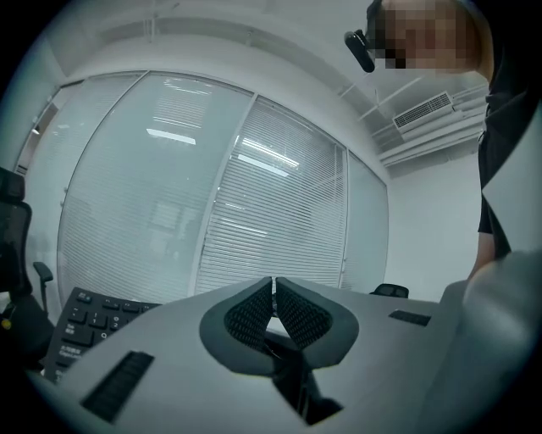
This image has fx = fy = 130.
(1) Tell me the distance between the camera and the spot at (220, 129). [inches]
Solution: 26.8
(2) Tell me the distance between the camera and the spot at (364, 119). [inches]
Solution: 63.9
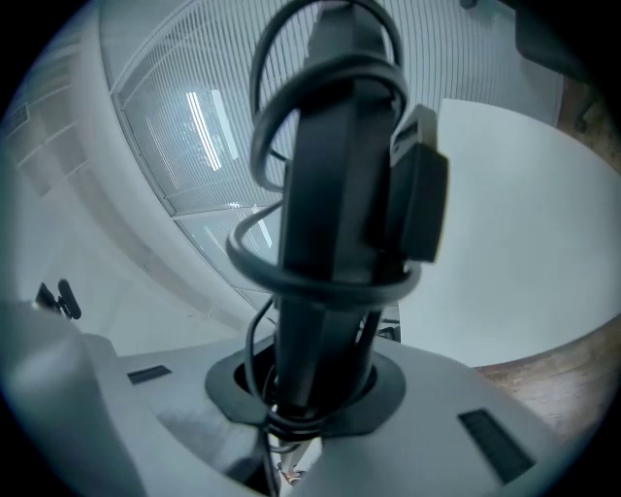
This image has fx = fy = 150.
(3) Tell me the distance between the camera and the spot at (241, 135). [inches]
Solution: 18.3
(4) Tell me the distance between the camera and the spot at (197, 229). [inches]
Solution: 38.8
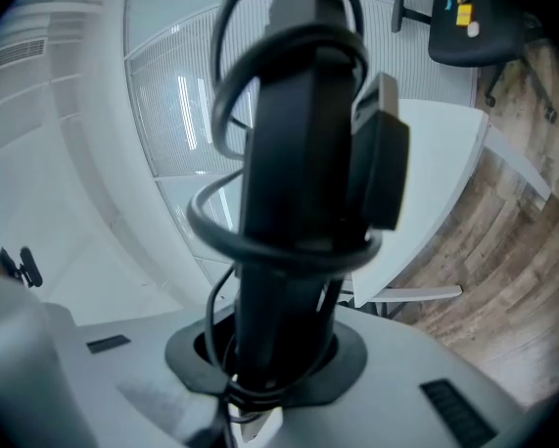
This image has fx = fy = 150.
(5) Tell me the distance between the camera and the spot at (142, 222). [inches]
Solution: 58.6
(6) Tell me the distance between the camera and the spot at (358, 291). [inches]
Solution: 25.7
